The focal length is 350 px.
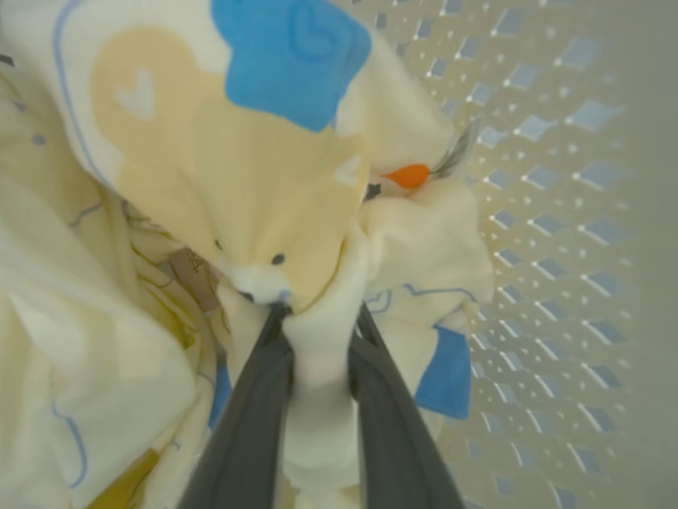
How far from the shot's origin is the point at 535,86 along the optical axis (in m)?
0.20

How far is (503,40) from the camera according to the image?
18.9 centimetres

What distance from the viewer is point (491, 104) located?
19.7cm

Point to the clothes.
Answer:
(267,177)

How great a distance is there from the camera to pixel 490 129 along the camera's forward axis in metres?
0.20

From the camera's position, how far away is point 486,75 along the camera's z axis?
0.19 metres
